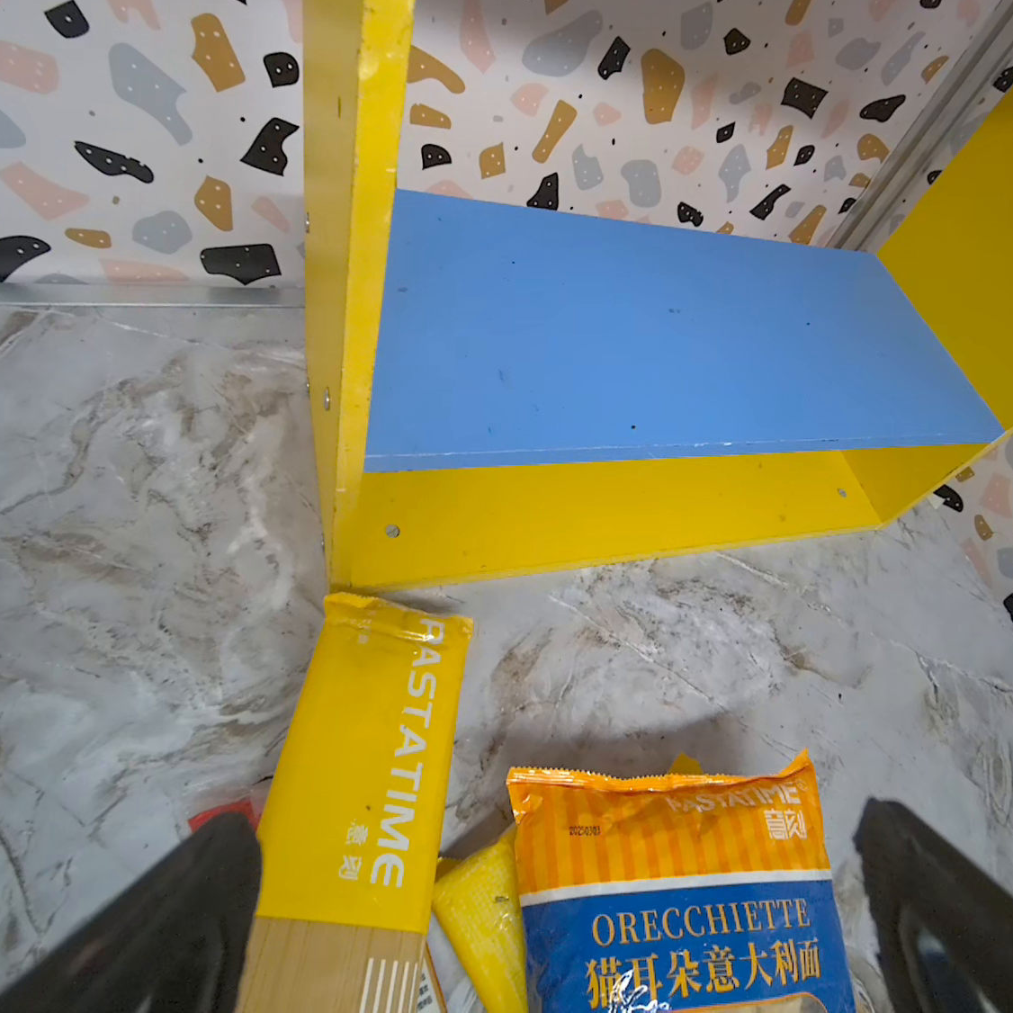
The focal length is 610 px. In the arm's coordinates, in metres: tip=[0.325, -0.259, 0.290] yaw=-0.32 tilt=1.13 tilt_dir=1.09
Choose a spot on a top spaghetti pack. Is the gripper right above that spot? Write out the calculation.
Top spaghetti pack: pixel (373, 775)
Going straight down, the gripper lands at: (389, 946)
Offset right in the image ≈ -0.019 m
Offset up in the image ≈ 0.065 m
Image right, in the arm's axes = (cos(yaw), sin(yaw)) = (cos(-0.32), sin(-0.32)) = (0.949, -0.315)
Image up, in the arm's axes = (-sin(yaw), cos(yaw)) = (0.315, 0.949)
Move = offset right × image right + offset up × image up = -0.019 × (0.949, -0.315) + 0.065 × (0.315, 0.949) = (0.002, 0.068) m
New position = tip + move = (0.325, -0.259) + (0.002, 0.068) = (0.327, -0.191) m
Distance to move = √(0.002² + 0.068²) = 0.068 m
Lined up (within 0.02 m)? 0.068 ≥ 0.02, so no
